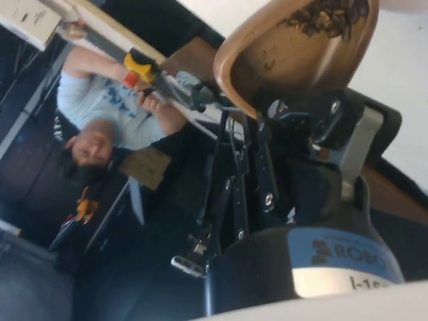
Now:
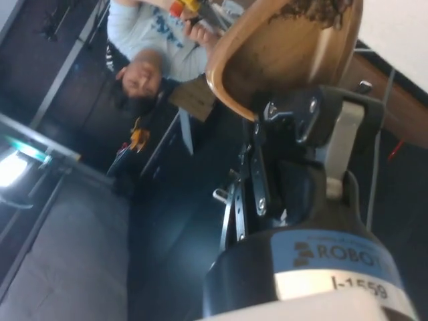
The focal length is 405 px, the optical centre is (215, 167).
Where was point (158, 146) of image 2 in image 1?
[105, 217]
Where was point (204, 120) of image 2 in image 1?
[155, 189]
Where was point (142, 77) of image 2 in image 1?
[93, 146]
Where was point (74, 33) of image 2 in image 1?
[19, 106]
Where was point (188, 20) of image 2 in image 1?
[141, 91]
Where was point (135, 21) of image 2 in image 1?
[86, 92]
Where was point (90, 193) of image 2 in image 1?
[30, 271]
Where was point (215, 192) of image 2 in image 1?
[173, 259]
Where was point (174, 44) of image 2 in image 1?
[126, 114]
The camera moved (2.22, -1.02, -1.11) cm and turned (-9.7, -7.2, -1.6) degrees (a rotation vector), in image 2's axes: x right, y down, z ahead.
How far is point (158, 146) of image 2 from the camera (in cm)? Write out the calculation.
In image 1: (105, 217)
Lens distortion: small
Corrected for the turn = (105, 217) rotated by (9.7, 7.2, 1.6) degrees = (158, 145)
Shift in y = 145 − 146 = -1 px, too small to triangulate
Depth by eye ≈ 526.7 cm
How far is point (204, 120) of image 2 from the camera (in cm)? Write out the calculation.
In image 1: (155, 189)
Lens distortion: small
Corrected for the turn = (155, 189) rotated by (9.7, 7.2, 1.6) degrees = (207, 119)
Shift in x = 207 − 204 = 3 px, too small to triangulate
Depth by eye ≈ 359.1 cm
